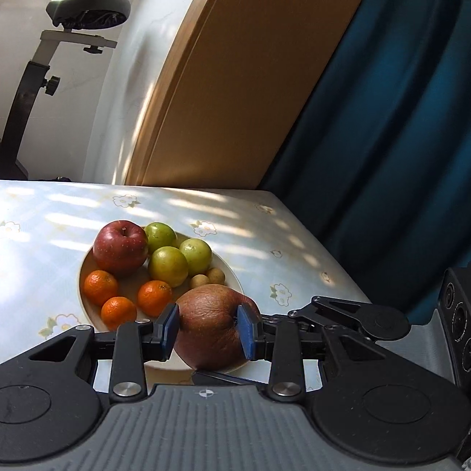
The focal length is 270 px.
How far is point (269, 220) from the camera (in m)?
0.560
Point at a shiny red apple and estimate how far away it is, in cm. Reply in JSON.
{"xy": [120, 246], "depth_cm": 26.6}
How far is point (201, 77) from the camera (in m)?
0.394
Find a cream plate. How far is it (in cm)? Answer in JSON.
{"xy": [130, 285], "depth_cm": 30.1}
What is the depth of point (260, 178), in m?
0.662
